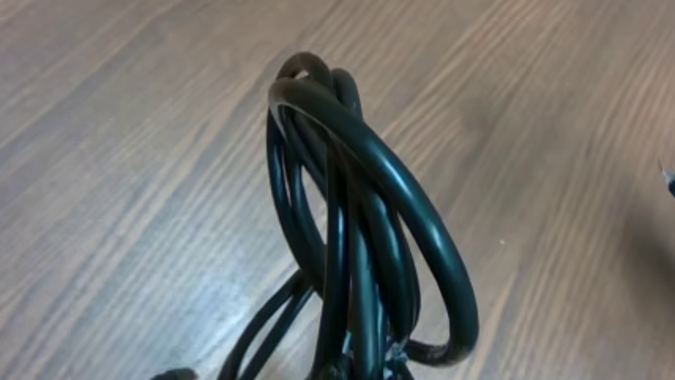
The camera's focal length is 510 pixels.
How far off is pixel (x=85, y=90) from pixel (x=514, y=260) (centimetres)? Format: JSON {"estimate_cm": 38.2}
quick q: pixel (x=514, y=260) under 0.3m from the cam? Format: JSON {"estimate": false}
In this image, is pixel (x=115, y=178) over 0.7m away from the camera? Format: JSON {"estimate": false}
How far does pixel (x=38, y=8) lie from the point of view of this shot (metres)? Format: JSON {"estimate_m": 0.452}
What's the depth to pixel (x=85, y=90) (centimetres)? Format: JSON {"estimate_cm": 42.9}
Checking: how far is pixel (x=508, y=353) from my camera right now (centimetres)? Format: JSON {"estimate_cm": 39.8}
